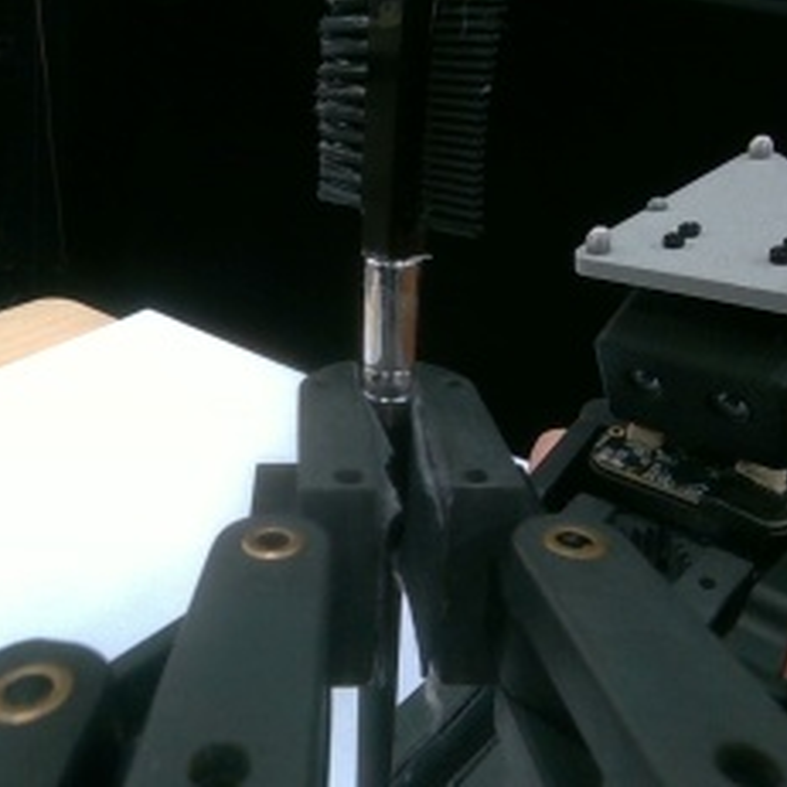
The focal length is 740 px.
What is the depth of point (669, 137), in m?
0.904
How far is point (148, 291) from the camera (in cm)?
139.3
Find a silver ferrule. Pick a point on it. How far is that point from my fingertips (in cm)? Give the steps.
Where the fingertips would meet: at (374, 427), depth ≈ 11.4 cm
Silver ferrule: at (393, 274), depth ≈ 9.0 cm
Forward = object depth - fingertip depth = 9.0 - 11.4 = -2.4 cm
Right of the fingertips ≈ 0.0 cm
Down from the fingertips ≈ -2.0 cm
Total distance = √(forward² + right² + down²) = √((-2.4)² + 0.0² + (-2.0)²) = 3.1 cm
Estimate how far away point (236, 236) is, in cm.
124.1
